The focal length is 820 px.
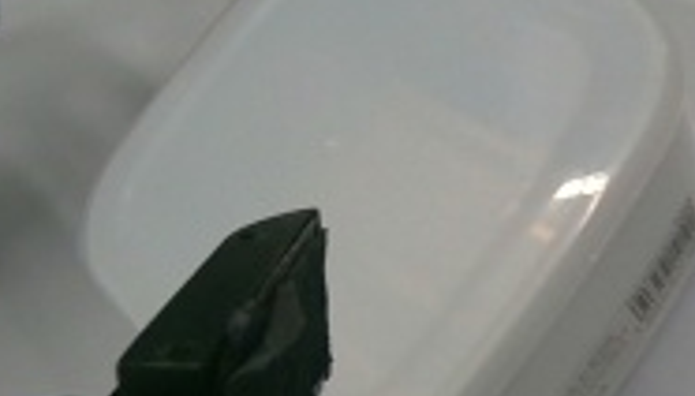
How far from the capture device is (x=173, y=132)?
0.679 feet

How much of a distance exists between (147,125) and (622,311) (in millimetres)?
124

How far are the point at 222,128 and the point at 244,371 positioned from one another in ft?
0.415

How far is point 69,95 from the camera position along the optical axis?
372mm

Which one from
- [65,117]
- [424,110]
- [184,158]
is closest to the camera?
[424,110]

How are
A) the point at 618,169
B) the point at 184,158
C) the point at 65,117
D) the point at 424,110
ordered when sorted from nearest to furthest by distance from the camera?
the point at 618,169
the point at 424,110
the point at 184,158
the point at 65,117

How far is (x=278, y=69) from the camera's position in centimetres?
19.7

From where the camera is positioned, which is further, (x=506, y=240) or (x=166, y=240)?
(x=166, y=240)

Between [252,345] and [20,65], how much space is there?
0.363 meters

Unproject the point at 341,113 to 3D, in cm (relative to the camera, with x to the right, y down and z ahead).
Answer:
(0.0, -1.8, 17.8)

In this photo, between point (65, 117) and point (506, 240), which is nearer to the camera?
point (506, 240)

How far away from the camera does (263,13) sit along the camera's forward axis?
21.0 cm

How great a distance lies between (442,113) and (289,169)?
0.122 ft

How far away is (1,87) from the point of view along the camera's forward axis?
0.406 meters

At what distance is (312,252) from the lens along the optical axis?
97 mm

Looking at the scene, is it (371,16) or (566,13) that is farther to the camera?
(371,16)

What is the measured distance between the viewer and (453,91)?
0.163 m

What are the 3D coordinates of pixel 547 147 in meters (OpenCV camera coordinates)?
(0.036, -0.009, 0.143)

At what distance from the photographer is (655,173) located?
14.5 cm

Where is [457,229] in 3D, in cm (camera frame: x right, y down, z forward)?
(2.0, 0.6, 14.7)

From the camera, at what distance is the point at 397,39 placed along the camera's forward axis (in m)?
0.179

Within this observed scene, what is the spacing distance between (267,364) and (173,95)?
14.4cm

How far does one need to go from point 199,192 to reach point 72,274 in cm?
13.8
